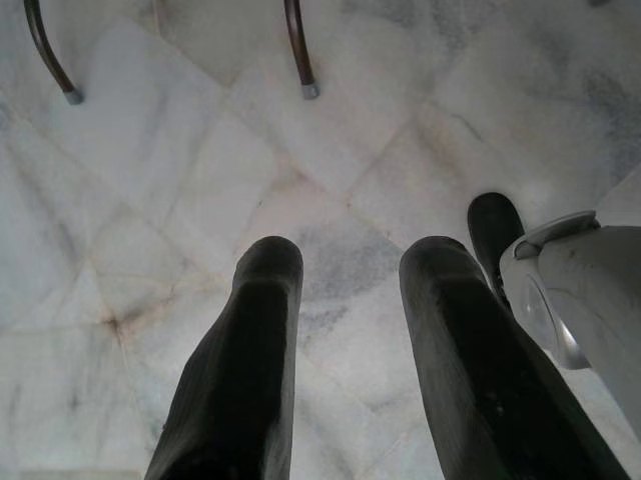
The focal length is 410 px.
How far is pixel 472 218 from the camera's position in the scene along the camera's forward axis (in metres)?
0.58

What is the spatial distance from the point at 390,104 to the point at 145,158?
16.52 inches

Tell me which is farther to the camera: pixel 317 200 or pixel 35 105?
pixel 35 105

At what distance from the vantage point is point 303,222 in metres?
0.65

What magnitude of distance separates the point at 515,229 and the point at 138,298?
0.63 m

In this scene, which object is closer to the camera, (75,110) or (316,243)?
(316,243)

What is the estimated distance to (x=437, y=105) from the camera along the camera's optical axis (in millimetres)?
587

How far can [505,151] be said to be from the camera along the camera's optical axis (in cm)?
57.3

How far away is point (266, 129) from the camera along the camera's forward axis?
64.4 centimetres

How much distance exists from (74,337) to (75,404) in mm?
138

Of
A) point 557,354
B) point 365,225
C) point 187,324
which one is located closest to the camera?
point 557,354

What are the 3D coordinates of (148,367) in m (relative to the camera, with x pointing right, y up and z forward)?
(-0.320, -0.235, 0.748)

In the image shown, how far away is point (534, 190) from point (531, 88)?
0.459 feet

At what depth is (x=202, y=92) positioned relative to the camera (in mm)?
663

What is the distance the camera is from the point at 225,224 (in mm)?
676

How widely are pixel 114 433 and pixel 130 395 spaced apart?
3.69 inches

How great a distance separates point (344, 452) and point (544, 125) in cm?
58.6

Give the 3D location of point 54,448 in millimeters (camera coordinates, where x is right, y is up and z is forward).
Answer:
(-549, -427, 835)

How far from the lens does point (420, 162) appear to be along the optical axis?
59.8cm

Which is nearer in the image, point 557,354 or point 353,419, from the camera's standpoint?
point 557,354

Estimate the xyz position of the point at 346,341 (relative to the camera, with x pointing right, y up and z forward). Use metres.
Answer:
(0.036, -0.162, 0.651)

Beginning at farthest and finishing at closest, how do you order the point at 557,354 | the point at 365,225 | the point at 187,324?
the point at 187,324 > the point at 365,225 > the point at 557,354

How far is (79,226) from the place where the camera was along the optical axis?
0.76 m
